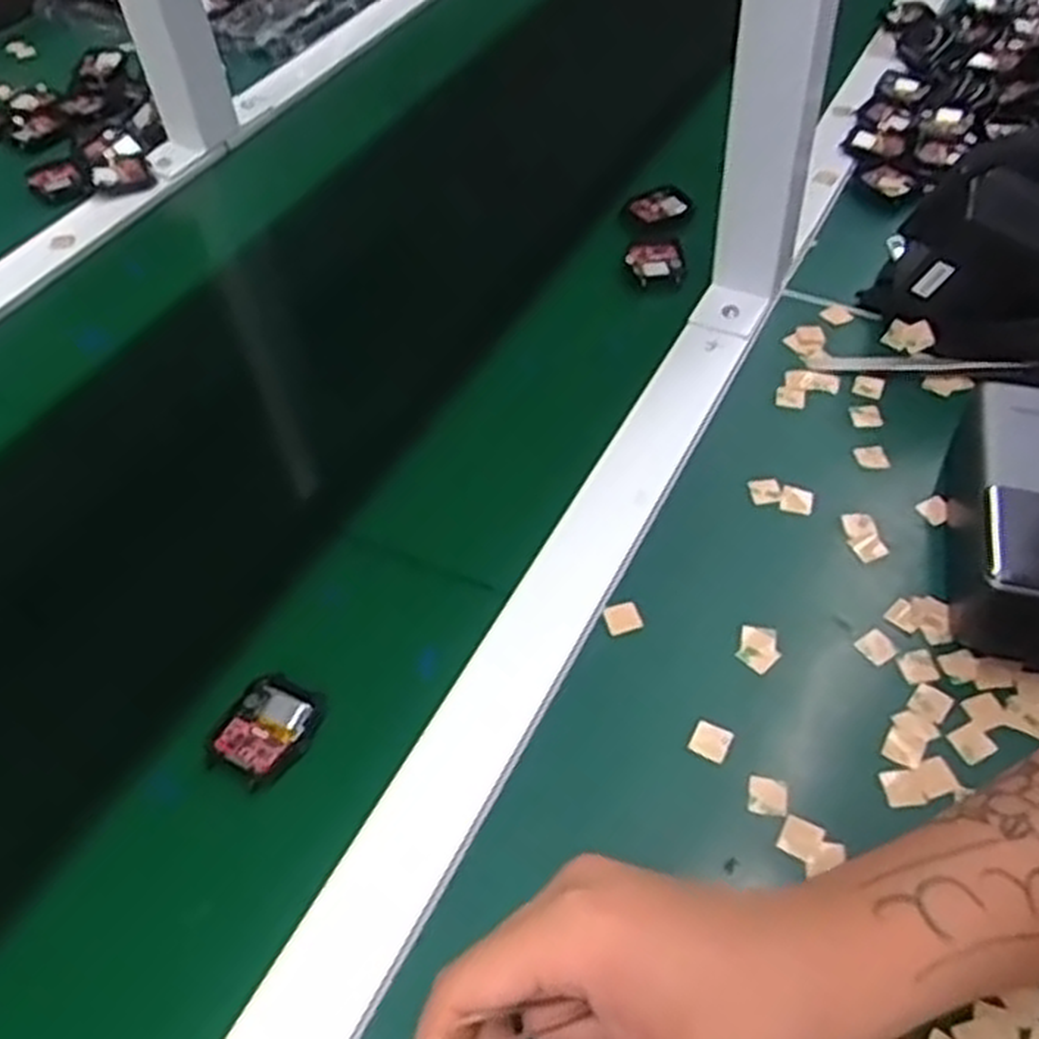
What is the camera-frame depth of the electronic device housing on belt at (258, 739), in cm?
41.4
